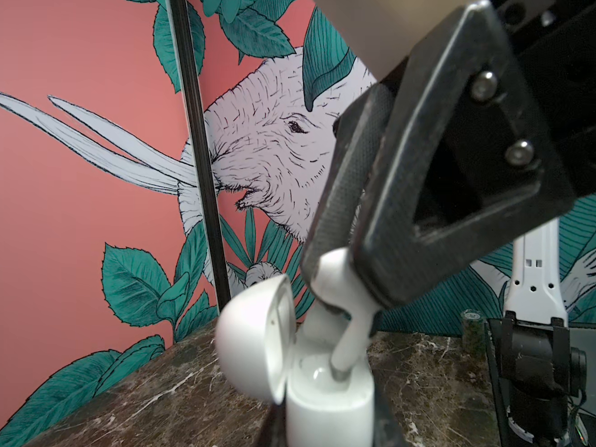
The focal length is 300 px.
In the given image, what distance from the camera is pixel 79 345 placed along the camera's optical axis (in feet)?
2.202

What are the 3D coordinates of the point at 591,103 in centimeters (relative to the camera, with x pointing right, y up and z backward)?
(8.6, 3.3, -8.1)

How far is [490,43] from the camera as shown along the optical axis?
0.252 ft

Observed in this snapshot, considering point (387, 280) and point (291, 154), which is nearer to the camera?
point (387, 280)

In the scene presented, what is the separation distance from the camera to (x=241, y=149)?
0.928 metres

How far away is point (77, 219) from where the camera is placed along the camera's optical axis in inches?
27.12

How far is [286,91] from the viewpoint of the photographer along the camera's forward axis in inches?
32.19

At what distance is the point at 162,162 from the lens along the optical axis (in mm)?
884

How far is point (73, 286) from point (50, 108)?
1.107ft

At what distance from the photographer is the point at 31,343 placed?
60.4cm

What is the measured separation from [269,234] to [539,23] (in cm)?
84.5

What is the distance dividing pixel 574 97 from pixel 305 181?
2.464 ft

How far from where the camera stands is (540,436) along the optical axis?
344 millimetres

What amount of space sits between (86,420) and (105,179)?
1.502 ft

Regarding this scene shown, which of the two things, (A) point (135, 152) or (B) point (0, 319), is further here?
(A) point (135, 152)

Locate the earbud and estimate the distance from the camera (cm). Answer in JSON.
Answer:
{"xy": [336, 278], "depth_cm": 6.3}

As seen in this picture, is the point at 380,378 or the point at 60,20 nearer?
the point at 380,378

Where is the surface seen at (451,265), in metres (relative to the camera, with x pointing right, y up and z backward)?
(0.035, -0.009, -0.066)

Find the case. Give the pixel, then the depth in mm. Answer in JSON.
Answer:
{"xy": [329, 429], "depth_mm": 61}
